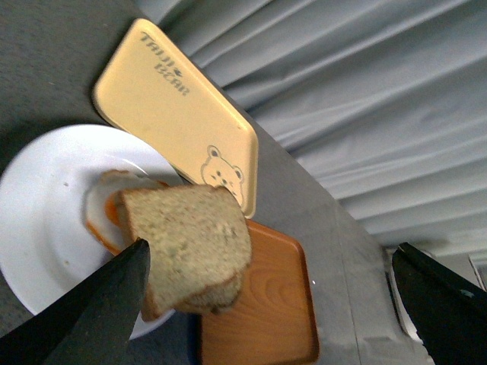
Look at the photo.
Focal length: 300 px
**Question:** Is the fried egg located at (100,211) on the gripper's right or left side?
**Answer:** left

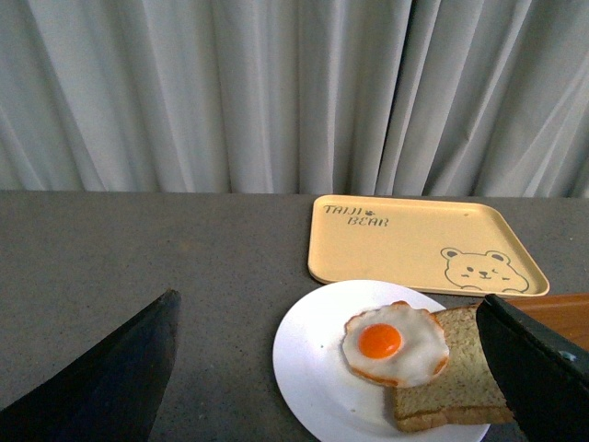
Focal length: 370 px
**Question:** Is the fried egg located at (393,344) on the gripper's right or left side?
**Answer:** right

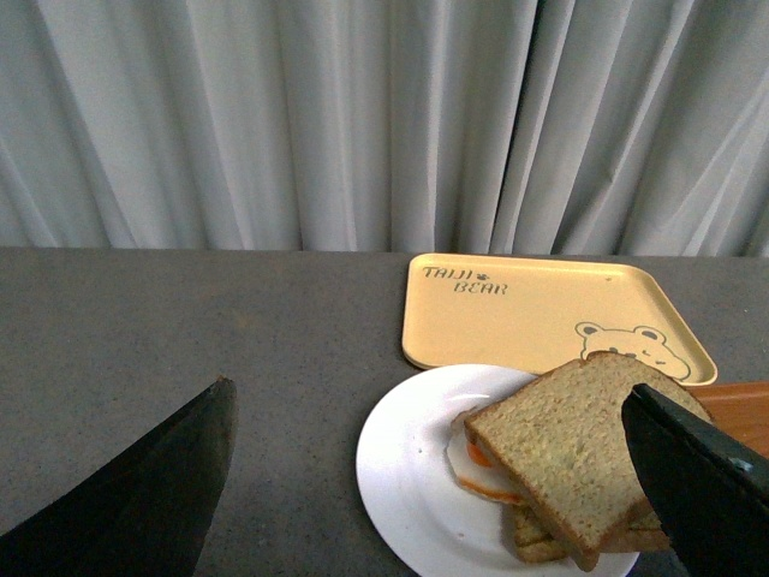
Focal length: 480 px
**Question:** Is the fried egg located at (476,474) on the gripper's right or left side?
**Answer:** right

